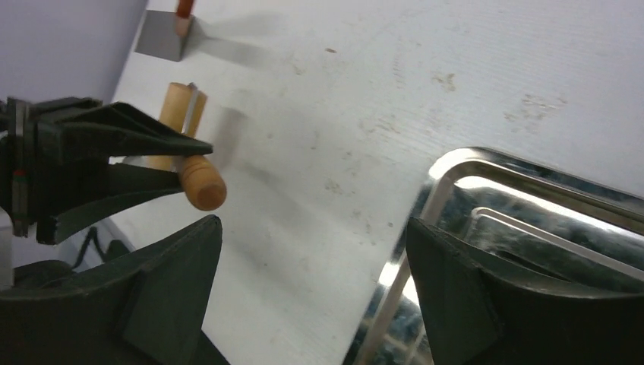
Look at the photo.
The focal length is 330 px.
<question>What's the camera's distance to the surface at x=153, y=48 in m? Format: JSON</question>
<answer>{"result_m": 0.512}</answer>
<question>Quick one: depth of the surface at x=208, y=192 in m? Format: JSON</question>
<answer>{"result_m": 0.235}</answer>
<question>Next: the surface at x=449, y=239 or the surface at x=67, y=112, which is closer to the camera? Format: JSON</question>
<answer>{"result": "surface at x=449, y=239"}</answer>
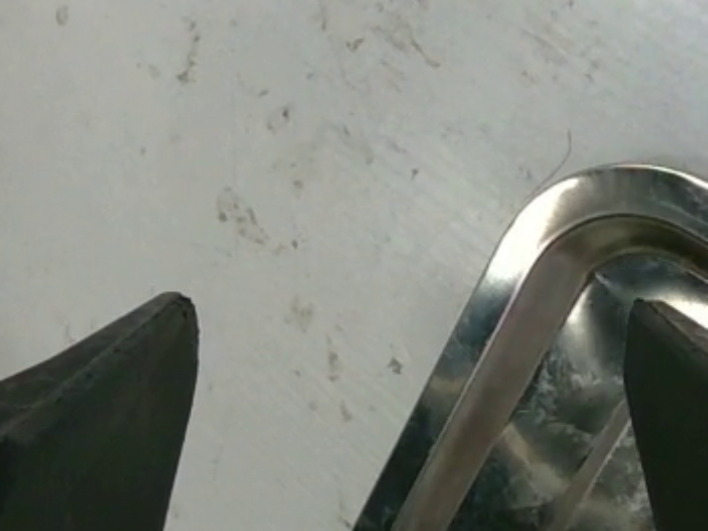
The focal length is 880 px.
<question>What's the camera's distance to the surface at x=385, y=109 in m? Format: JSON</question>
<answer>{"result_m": 0.227}</answer>
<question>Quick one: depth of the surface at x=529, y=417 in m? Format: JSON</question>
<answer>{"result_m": 0.213}</answer>
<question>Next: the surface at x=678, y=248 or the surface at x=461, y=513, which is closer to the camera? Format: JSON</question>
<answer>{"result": "surface at x=678, y=248"}</answer>
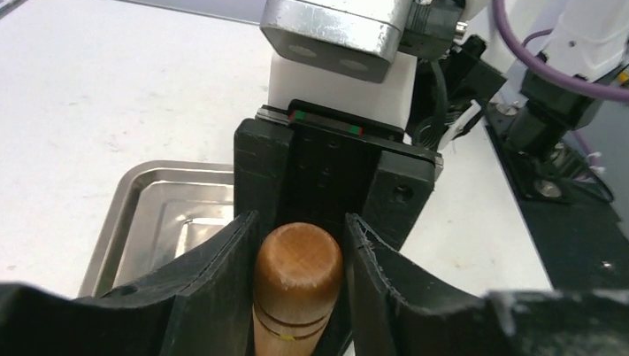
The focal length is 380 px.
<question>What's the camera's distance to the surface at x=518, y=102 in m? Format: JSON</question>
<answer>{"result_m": 0.617}</answer>
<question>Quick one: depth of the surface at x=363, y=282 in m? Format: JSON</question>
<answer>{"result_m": 0.089}</answer>
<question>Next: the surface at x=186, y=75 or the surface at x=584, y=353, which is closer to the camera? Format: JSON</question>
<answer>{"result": "surface at x=584, y=353"}</answer>
